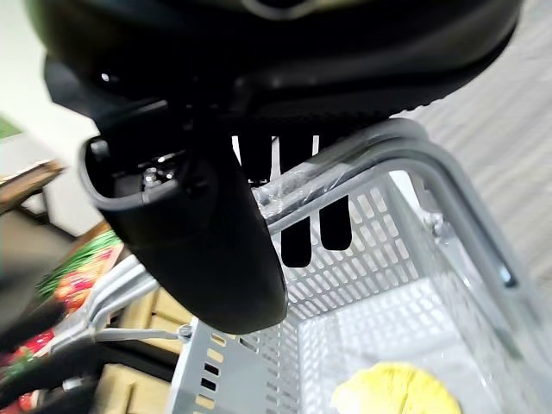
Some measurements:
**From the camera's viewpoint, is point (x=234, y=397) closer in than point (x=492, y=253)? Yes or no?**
no

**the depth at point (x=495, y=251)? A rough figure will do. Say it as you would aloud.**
eighty-five millimetres

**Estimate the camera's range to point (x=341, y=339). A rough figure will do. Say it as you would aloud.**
three hundred forty-three millimetres

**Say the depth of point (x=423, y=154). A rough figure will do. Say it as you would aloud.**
seventy-eight millimetres

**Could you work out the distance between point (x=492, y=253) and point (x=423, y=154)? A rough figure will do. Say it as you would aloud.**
forty-two millimetres

